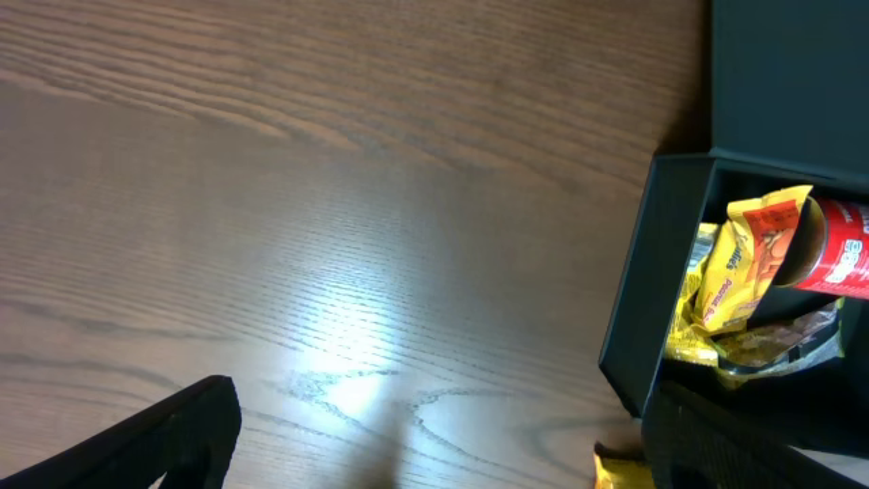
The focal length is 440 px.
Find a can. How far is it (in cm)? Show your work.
Pixel: (824, 265)
Edge pixels: (821, 291), (835, 199)
Apparent span = √((835 − 821)² + (291 − 199)²) = 93 px
True span ≈ 6.2 cm
Depth = focal length × true span / apparent span = 440 × 6.2 / 93 = 29.3 cm
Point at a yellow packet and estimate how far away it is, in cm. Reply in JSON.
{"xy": [755, 235], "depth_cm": 29.5}
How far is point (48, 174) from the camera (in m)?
0.370
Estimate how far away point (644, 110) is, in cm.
34.0
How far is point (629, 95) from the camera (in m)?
0.338
